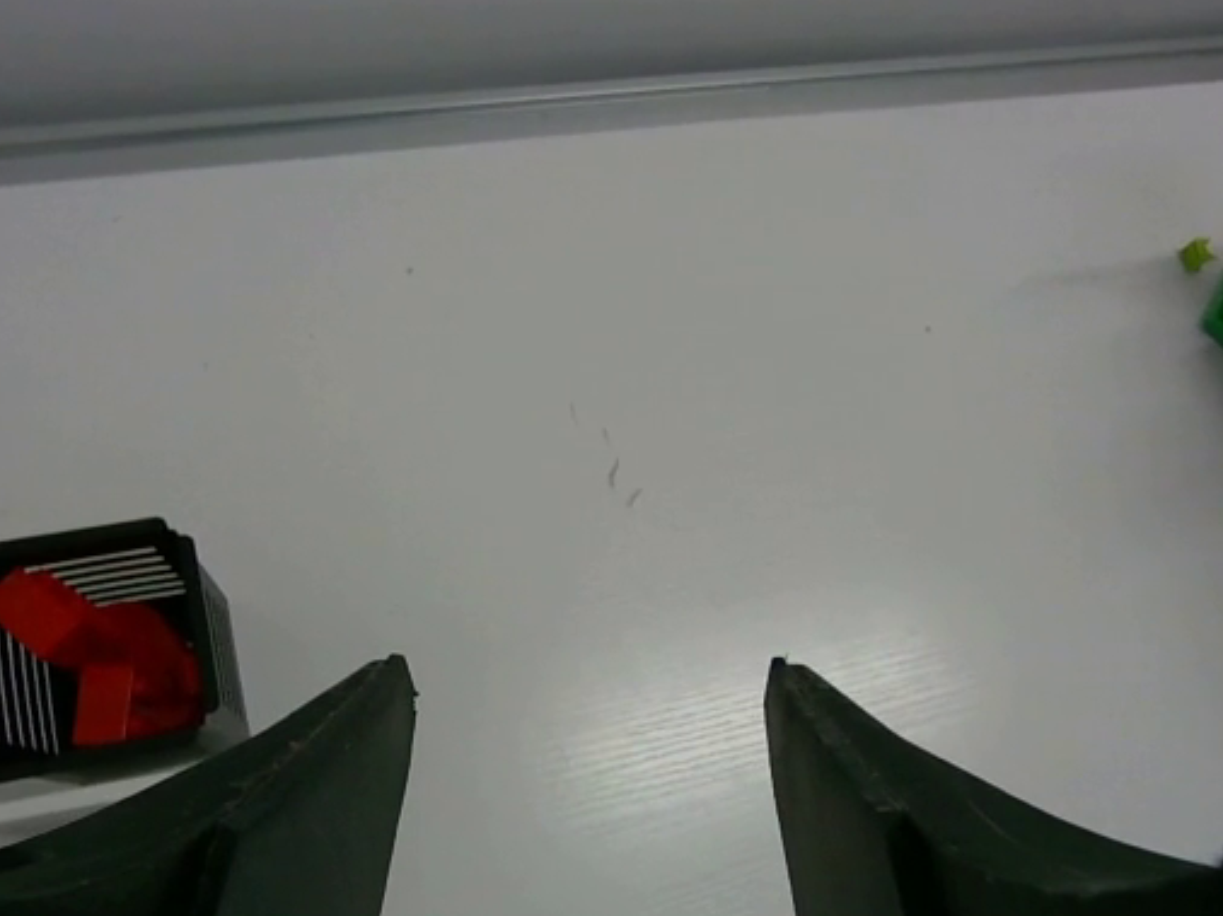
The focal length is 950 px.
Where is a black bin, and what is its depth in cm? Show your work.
Pixel: (8, 699)
Edges: (68, 533), (107, 777)
Span in the image = sqrt((107 - 68)^2 + (777 - 533)^2) = 247 px
Real span: about 9.0 cm
Depth = focal length * real span / span in the image = 950 * 9.0 / 247 = 34.6 cm
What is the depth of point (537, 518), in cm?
49.6
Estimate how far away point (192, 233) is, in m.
0.496
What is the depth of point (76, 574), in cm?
36.7
